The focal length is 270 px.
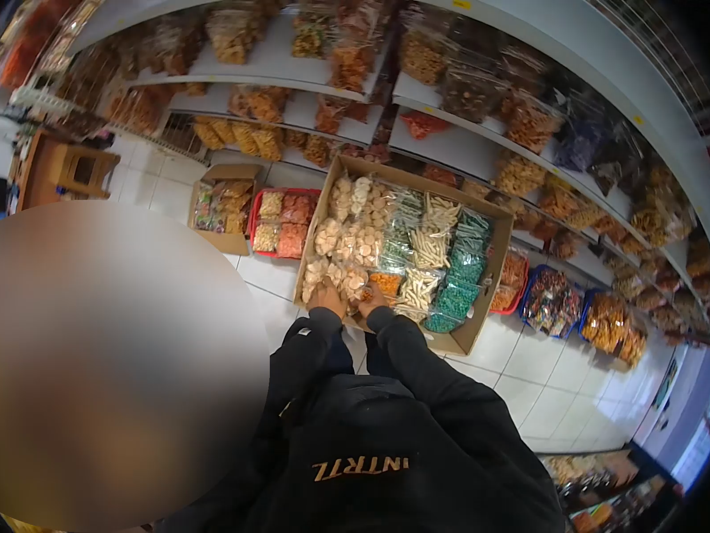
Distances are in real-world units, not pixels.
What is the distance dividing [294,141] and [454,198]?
0.815m

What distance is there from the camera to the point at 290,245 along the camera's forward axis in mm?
1093

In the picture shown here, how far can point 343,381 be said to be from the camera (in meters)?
0.458

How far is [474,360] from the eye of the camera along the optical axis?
1.487 meters

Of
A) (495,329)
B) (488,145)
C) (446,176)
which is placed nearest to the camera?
(488,145)

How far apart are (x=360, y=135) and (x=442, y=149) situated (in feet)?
0.856

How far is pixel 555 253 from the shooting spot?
1.194m

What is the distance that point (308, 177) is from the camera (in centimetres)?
128.6

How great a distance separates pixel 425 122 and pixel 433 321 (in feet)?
2.013

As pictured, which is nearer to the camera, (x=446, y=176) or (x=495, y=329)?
(x=446, y=176)

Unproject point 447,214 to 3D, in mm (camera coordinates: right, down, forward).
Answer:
(261, -144, 728)

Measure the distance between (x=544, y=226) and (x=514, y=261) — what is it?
14.39 inches

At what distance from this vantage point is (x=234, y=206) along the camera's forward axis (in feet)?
3.905

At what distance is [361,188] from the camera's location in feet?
2.364

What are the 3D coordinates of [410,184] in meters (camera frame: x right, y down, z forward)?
(0.144, -0.210, 0.675)

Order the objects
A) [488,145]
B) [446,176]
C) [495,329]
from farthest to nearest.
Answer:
[495,329] > [446,176] > [488,145]

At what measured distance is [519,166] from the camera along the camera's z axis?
0.612 meters

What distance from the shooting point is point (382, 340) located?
0.555 metres

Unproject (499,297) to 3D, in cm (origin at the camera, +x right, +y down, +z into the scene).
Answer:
(63.6, 13.5, 107.6)

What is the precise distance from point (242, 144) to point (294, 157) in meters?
0.270

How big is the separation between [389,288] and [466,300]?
0.232m

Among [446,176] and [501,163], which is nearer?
[501,163]
